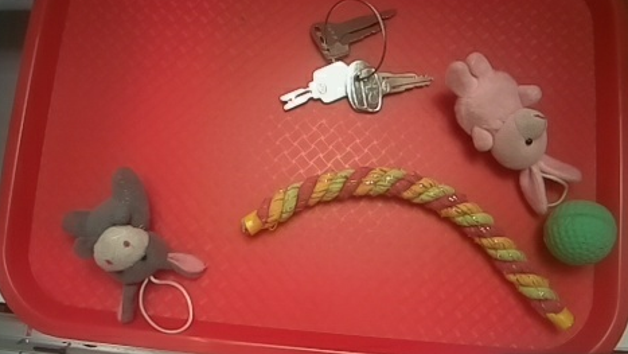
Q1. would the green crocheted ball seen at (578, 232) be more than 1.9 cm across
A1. yes

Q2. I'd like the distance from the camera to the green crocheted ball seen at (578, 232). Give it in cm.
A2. 25.6 cm

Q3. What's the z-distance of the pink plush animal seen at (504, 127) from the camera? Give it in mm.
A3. 271 mm

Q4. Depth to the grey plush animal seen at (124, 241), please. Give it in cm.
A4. 26.5 cm

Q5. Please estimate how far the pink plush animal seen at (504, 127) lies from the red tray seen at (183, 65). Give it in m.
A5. 0.214 m

